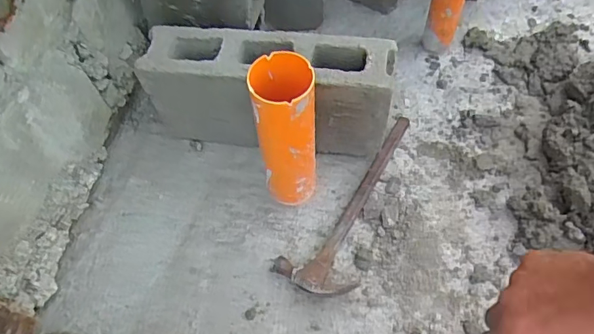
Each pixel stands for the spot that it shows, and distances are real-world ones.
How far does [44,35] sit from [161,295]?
425 mm

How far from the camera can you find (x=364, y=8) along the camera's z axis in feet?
3.382

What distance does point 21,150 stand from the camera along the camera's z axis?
0.693 meters

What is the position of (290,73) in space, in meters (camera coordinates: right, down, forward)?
(-0.008, -0.121, 0.628)

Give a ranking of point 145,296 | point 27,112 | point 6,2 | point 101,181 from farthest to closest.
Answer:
1. point 101,181
2. point 145,296
3. point 27,112
4. point 6,2

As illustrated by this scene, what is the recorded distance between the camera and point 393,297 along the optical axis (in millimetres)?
744

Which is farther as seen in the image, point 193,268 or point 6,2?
point 193,268

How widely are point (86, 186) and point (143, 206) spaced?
0.099 metres

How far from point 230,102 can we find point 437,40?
1.393 feet

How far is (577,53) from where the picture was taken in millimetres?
941

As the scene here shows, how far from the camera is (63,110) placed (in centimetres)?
76.1

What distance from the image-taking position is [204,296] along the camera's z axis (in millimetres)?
759

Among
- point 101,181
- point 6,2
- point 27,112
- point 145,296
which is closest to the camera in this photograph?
point 6,2

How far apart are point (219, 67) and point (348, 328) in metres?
0.437

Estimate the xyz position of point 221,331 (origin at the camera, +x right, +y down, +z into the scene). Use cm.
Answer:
(-11.4, 24.9, 73.4)

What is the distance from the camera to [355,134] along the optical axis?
79.6 cm

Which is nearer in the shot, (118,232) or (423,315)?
(423,315)

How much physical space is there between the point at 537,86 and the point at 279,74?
554mm

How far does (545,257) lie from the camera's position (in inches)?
13.78

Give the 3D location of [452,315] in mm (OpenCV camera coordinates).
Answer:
(234, 224, 730)

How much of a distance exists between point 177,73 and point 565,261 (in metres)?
0.581

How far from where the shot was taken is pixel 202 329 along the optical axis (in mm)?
736

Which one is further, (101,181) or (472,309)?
(101,181)
